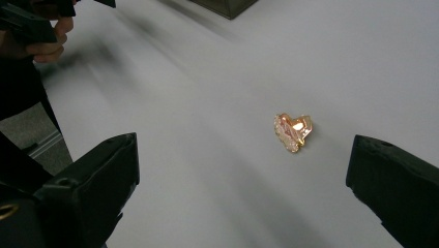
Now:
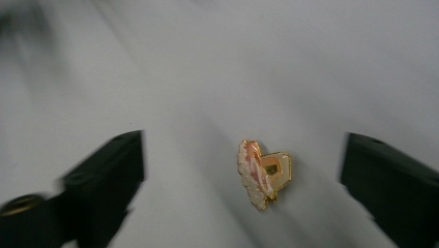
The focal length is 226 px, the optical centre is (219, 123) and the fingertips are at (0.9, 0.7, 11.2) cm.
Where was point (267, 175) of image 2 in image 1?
[296, 130]
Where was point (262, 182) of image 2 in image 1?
[293, 135]
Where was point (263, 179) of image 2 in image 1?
[294, 133]
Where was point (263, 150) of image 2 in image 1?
[292, 116]
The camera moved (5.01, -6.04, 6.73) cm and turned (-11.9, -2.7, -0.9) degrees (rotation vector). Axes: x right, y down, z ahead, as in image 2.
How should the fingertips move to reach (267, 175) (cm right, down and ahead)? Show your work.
Same point in image 1: (296, 130)
Lens distortion: small
Corrected for the turn = (296, 130) rotated by (11.9, 2.7, 0.9) degrees = (310, 84)
Shift in y = 84 − 175 = -91 px
Pixels from centre = 84 − 123 = -39 px
Depth = (focal length × move down − pixels from centre × move ahead) ÷ shift = (226 × (-6.04) − (-39) × 6.73) ÷ (-91) = (-1365.04 − (-262.47)) ÷ (-91) = -1102.57 ÷ (-91) = 12.1 cm
Right of the camera = (x − centre x) × depth ÷ focal length = (267 − 219) × 12.1 ÷ 226 = 2.6 cm
Down from the camera = (y − centre y) × depth ÷ focal length = (175 − 123) × 12.1 ÷ 226 = 2.8 cm
Offset = (right, down, depth) − fingertips = (2.6, 2.8, 12.1) − (0.9, 0.7, 11.2) = (1.7, 2.1, 0.9) cm
Is that point where the fingertips would close? no
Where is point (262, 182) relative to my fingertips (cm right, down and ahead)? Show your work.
Same point in image 1: (293, 135)
Lens distortion: small
Corrected for the turn = (293, 135) rotated by (11.9, 2.7, 0.9) degrees = (306, 89)
Shift in y = 89 − 182 = -93 px
Pixels from centre = 89 − 123 = -34 px
Depth = (focal length × move down − pixels from centre × move ahead) ÷ shift = (226 × (-6.04) − (-34) × 6.73) ÷ (-93) = (-1365.04 − (-228.82)) ÷ (-93) = -1136.22 ÷ (-93) = 12.2 cm
Right of the camera = (x − centre x) × depth ÷ focal length = (262 − 219) × 12.2 ÷ 226 = 2.3 cm
Down from the camera = (y − centre y) × depth ÷ focal length = (182 − 123) × 12.2 ÷ 226 = 3.2 cm
Offset = (right, down, depth) − fingertips = (2.3, 3.2, 12.2) − (0.9, 0.7, 11.2) = (1.4, 2.5, 1.0) cm
Is that point where the fingertips would close? no
